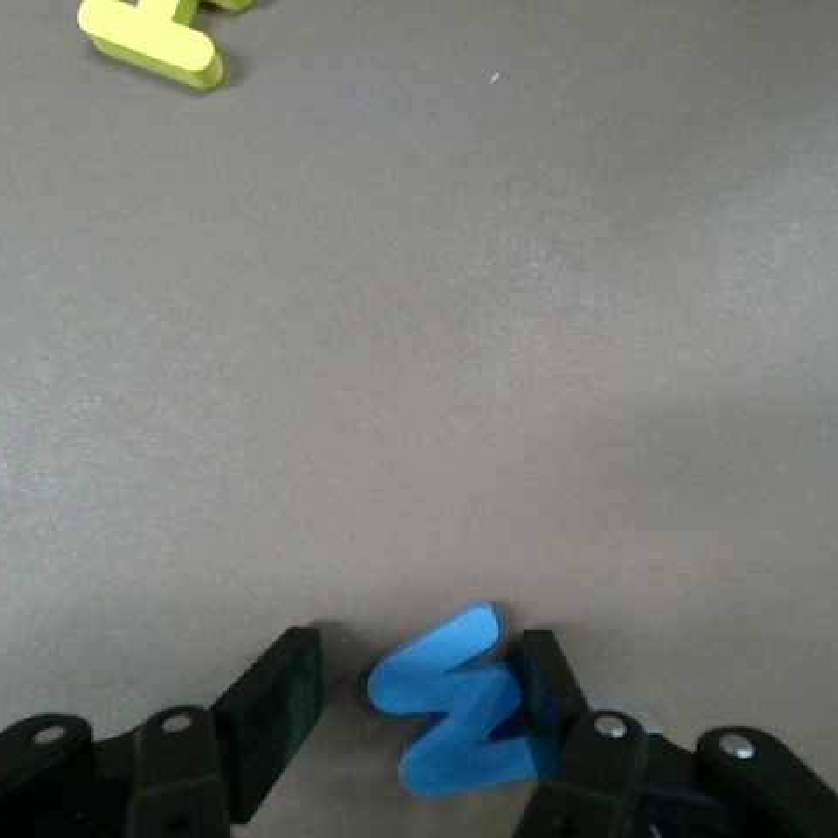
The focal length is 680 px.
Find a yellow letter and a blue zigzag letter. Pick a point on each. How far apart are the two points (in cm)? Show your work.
Yellow letter: at (149, 34), depth ≈ 14.9 cm
Blue zigzag letter: at (428, 676), depth ≈ 14.5 cm
Difference across the image ≈ 15.5 cm
Depth difference = 14.9 - 14.5 = 0.4 cm
Distance = sqrt(difference across the image^2 + depth difference^2) = sqrt(15.5^2 + 0.4^2) = 15.5 cm
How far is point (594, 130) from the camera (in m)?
0.159
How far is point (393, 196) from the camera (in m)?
0.158
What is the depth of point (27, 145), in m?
0.157
